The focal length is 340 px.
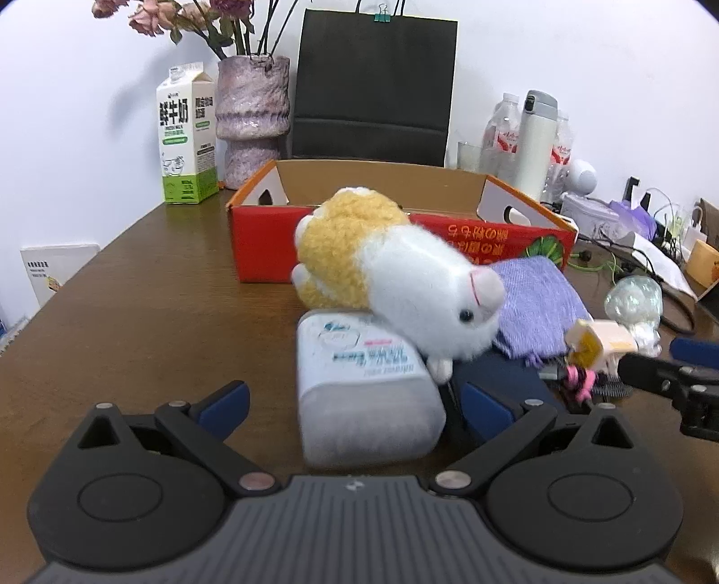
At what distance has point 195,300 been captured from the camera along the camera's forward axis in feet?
0.86

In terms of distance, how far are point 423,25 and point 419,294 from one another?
500mm

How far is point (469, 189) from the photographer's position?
1.559 ft

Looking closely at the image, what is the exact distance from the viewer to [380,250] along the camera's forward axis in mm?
156

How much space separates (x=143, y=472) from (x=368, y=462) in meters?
0.12

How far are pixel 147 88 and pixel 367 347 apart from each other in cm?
73.5

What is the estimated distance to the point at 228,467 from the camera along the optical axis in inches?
2.48

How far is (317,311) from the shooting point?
0.19 metres

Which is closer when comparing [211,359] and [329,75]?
[211,359]

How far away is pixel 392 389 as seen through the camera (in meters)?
0.14

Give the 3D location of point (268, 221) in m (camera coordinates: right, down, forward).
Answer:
(-0.068, -0.062, 0.250)

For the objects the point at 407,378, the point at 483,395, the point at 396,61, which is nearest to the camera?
the point at 483,395

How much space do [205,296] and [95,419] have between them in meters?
0.21

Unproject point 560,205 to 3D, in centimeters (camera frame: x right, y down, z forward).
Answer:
(43.9, -20.7, 60.8)

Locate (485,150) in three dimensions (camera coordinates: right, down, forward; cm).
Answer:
(22.3, -26.3, 51.3)

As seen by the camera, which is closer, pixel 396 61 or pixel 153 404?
pixel 153 404

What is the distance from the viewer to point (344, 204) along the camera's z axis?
0.17 metres

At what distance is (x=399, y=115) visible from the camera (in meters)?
0.48

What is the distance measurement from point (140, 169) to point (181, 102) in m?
0.32

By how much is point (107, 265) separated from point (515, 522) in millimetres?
416

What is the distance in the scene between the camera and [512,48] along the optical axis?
18.64 inches

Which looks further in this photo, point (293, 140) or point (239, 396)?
point (293, 140)

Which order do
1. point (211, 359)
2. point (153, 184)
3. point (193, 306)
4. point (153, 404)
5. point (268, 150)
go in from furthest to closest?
point (153, 184) > point (268, 150) > point (193, 306) > point (211, 359) > point (153, 404)
